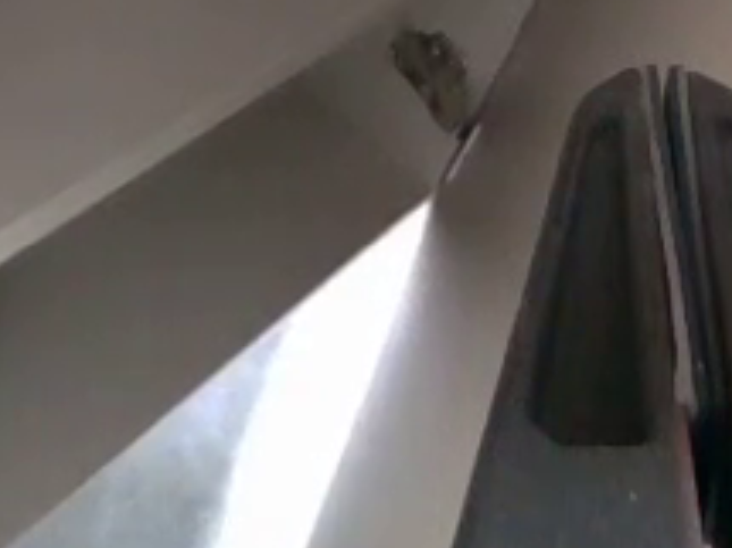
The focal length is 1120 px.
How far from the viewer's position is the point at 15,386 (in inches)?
22.71

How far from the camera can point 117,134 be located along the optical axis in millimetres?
346

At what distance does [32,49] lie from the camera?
35.4cm

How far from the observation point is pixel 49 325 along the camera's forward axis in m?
0.59

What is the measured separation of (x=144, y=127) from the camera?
350 millimetres

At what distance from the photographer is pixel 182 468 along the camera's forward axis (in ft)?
2.31

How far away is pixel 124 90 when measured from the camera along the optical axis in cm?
35.5

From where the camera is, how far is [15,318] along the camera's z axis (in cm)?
58.9

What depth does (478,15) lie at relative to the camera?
0.56m
